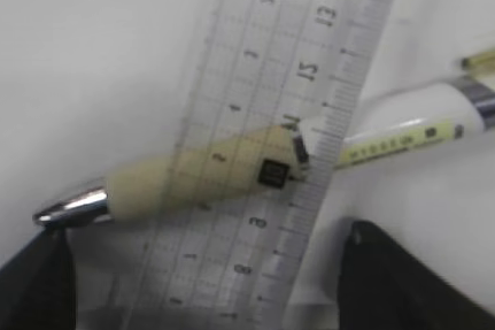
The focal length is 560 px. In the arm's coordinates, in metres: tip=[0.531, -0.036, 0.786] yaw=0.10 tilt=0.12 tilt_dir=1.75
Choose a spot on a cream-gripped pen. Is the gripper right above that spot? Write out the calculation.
Cream-gripped pen: pixel (184, 182)
Going straight down, the gripper lands at: (203, 240)
Error right in the image ≈ -0.003 m
Error up in the image ≈ 0.017 m
Image right, in the arm's axes = (cos(yaw), sin(yaw)) = (cos(0.10), sin(0.10)) = (0.995, 0.100)
Image up, in the arm's axes = (-sin(yaw), cos(yaw)) = (-0.100, 0.995)
Move = error right × image right + error up × image up = -0.003 × (0.995, 0.100) + 0.017 × (-0.100, 0.995) = (-0.005, 0.017) m
Goal = tip + move = (0.531, -0.036) + (-0.005, 0.017) = (0.526, -0.019) m
Length of the move = √((-0.005)² + 0.017²) = 0.018 m
Lined up (within 0.02 m)? 0.018 < 0.02, so yes
